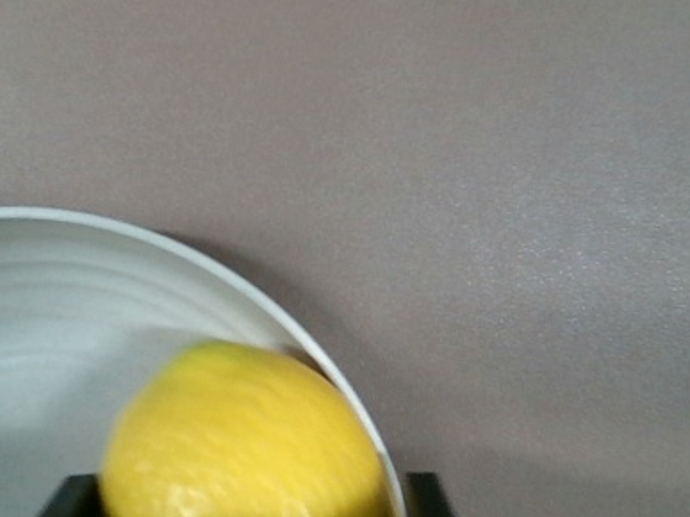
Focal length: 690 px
How far back from the lens is the lemon near (254, 516)? [centimeters] No need to be exact.
13 cm.
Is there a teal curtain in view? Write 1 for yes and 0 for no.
0
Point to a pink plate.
No pink plate in view.
